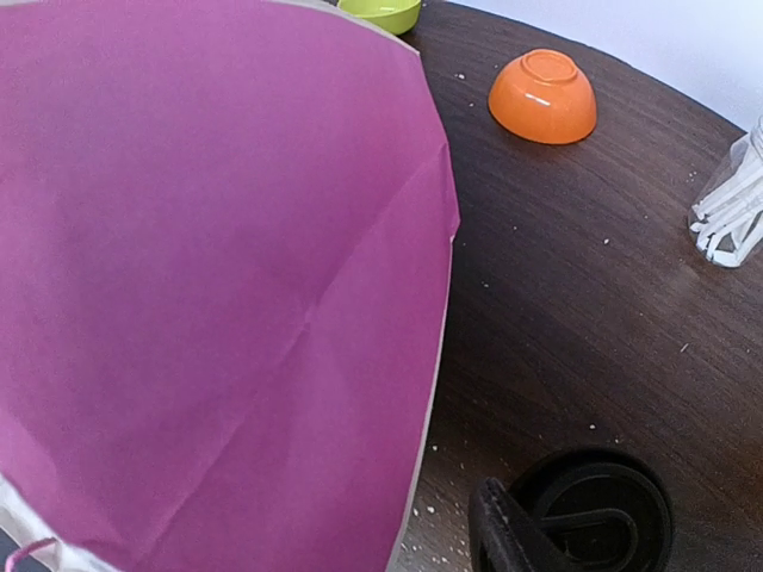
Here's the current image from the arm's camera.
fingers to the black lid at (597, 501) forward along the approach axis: 2.5 centimetres
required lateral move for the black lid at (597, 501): right
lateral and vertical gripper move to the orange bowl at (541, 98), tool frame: 14.2 centimetres right; 11.4 centimetres up
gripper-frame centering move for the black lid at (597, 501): 8.5 centimetres right; 5.0 centimetres down
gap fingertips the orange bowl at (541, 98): 36.0 centimetres
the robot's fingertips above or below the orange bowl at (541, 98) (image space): below
